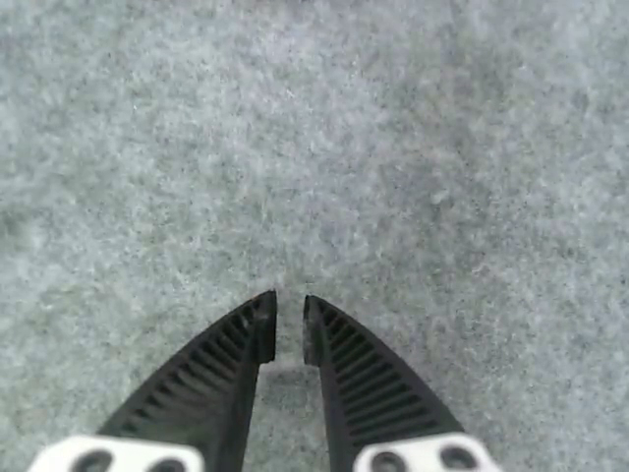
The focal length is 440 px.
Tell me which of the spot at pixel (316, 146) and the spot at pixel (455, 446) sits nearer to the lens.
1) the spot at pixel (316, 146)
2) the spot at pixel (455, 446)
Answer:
2
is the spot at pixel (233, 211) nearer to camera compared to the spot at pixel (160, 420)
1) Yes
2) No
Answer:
2
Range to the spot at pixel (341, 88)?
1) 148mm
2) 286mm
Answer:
1
